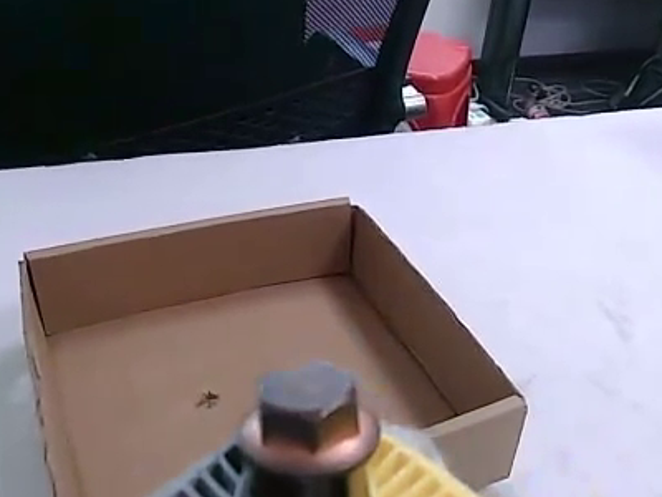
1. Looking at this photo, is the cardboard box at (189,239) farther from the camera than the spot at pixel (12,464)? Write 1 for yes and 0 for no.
1
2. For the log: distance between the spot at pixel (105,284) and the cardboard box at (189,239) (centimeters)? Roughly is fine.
Approximately 4 centimeters.
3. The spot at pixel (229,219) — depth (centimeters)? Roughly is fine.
Approximately 35 centimeters.
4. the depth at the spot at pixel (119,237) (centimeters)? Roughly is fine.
Approximately 33 centimeters.
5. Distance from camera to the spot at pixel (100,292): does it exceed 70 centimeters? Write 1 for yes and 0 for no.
0
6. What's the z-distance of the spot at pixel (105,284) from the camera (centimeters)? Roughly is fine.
Approximately 34 centimeters.
